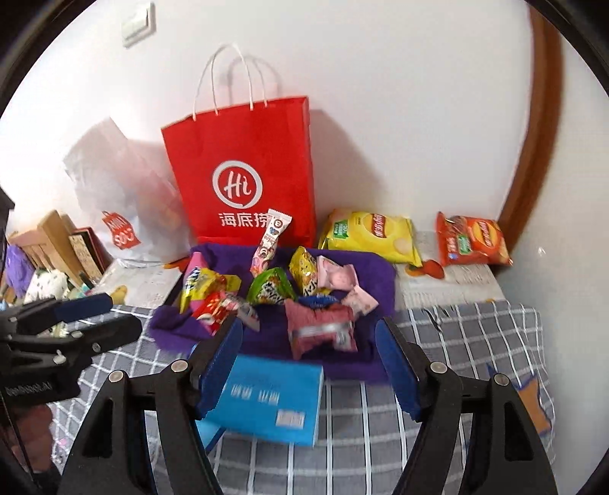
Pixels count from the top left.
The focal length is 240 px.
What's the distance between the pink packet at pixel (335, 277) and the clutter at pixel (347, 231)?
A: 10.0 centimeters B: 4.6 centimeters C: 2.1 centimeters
A
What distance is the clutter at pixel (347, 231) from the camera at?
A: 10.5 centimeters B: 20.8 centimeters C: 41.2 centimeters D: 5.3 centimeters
C
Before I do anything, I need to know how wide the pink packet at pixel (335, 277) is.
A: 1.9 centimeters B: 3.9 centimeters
B
